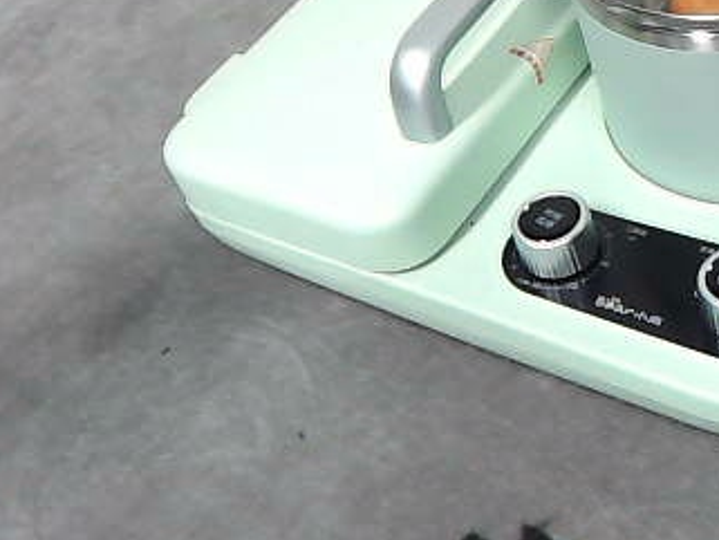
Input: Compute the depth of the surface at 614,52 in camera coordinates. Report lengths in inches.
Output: 15.3 in.
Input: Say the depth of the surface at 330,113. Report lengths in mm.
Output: 485 mm.
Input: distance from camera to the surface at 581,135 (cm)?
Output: 46.2 cm.
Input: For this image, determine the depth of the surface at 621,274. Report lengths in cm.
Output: 39.7 cm.
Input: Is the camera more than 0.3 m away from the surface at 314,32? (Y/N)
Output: Y.
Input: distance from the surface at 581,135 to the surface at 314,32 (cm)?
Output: 15.6 cm.
